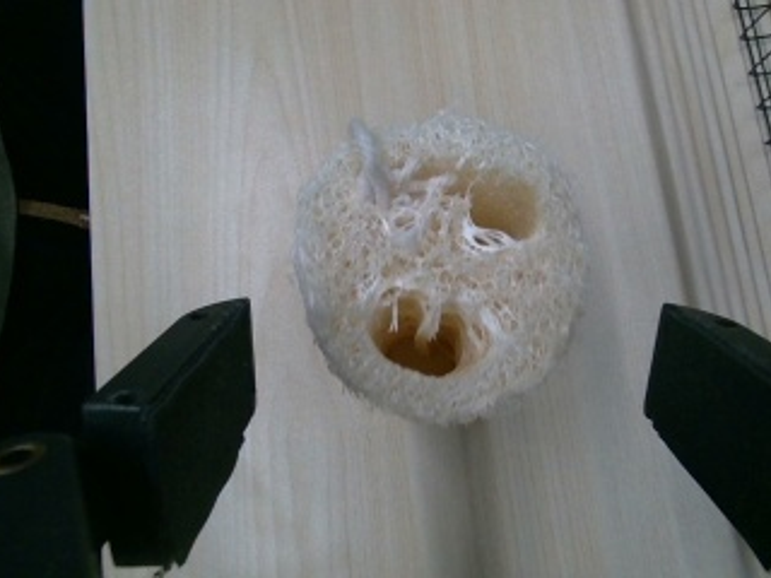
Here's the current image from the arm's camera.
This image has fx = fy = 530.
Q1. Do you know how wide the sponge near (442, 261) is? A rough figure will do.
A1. Something like 6 centimeters.

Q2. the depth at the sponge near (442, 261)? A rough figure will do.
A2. That's 10 centimeters.

